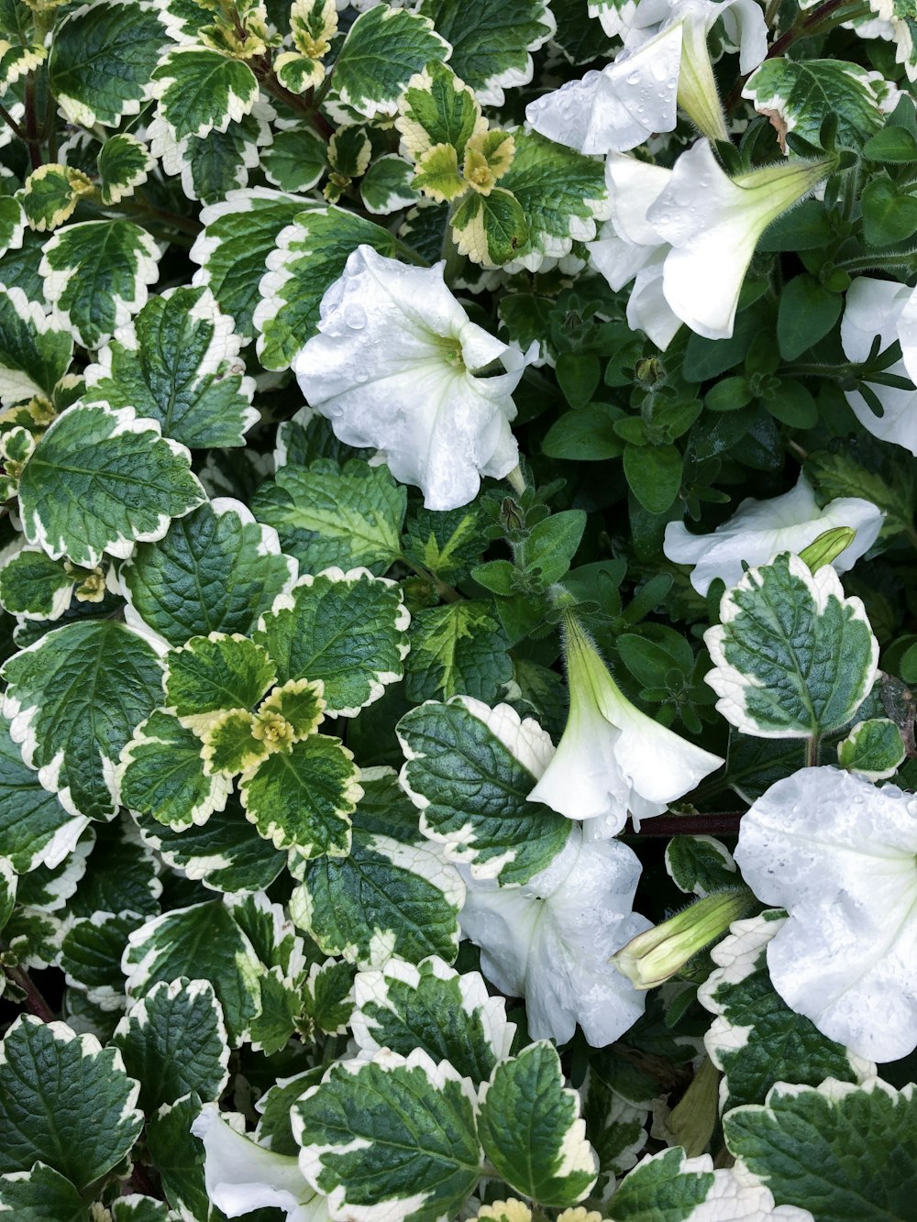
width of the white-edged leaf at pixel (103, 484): 1.6 inches
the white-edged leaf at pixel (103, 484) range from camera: 16.4 inches
